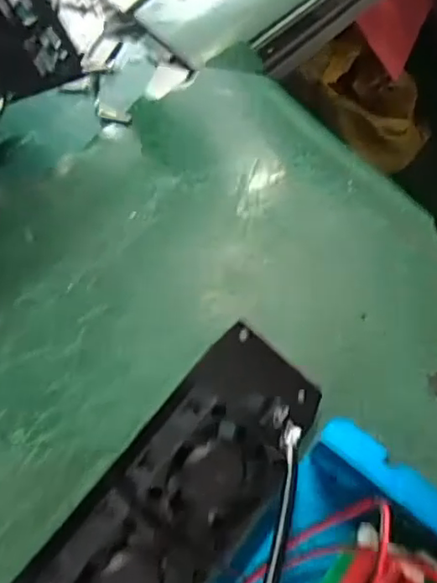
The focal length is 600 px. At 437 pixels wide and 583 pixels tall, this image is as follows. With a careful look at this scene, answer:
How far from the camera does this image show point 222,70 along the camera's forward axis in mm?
315

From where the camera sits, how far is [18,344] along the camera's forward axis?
0.275m

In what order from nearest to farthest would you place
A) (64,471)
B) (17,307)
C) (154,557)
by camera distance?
(154,557) → (64,471) → (17,307)

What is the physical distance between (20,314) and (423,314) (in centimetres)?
18.3

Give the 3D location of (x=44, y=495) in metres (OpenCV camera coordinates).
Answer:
(-0.067, 0.079, 0.250)

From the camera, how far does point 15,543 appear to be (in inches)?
9.61

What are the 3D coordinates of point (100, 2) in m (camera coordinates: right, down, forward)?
(-0.065, -0.162, 0.332)

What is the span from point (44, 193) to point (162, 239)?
0.065 meters

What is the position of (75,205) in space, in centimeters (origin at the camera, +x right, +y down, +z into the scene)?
(-6.8, -4.3, 29.8)

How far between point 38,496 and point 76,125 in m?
0.178

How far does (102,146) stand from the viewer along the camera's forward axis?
1.011 feet

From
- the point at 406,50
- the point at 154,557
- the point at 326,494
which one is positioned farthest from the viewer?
the point at 406,50

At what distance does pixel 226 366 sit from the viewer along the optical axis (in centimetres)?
22.4

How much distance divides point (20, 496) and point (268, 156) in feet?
0.612

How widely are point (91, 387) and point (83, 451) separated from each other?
0.087ft

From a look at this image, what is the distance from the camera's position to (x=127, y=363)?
27.0cm

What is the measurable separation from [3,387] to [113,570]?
10.4 cm

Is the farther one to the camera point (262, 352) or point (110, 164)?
point (110, 164)

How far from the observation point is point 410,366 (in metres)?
0.264

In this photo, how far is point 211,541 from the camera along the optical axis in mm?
205

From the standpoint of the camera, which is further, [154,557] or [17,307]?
[17,307]

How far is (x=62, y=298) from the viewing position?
0.921 ft

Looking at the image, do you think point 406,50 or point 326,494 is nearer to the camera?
point 326,494
